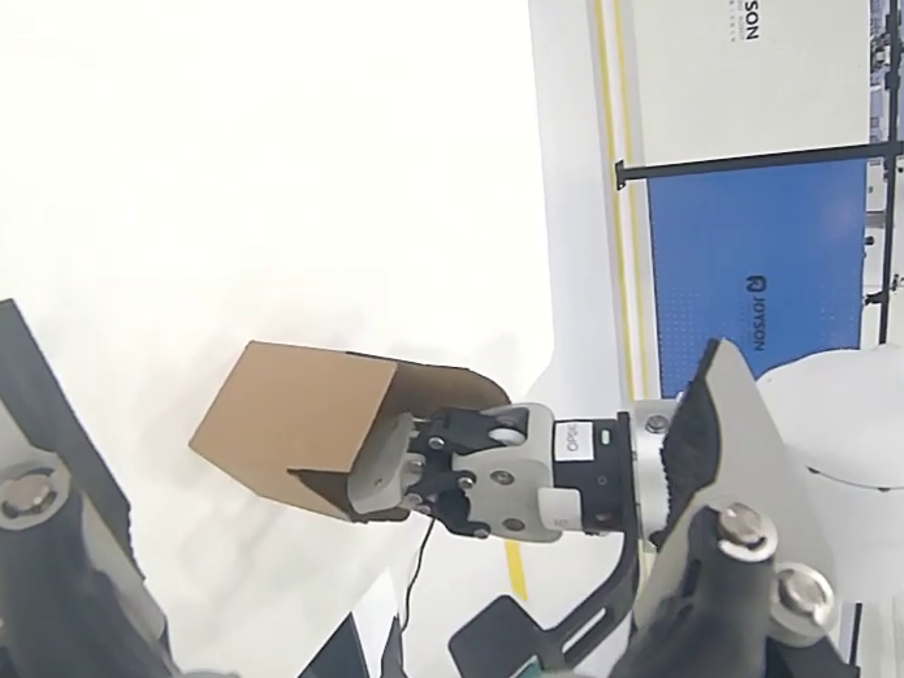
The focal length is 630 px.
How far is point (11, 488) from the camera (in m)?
0.076
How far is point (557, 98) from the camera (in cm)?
254.7
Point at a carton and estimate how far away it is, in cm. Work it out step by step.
Location: (292, 430)
Opposite edges: (333, 515), (356, 354)
Apparent size = √((356 - 333)² + (515 - 354)²) = 163 px
Physical size ≈ 9.1 cm
Distance from the camera = focal length · physical size / apparent size = 630 · 9.1 / 163 = 35.2 cm
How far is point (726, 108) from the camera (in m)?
2.815
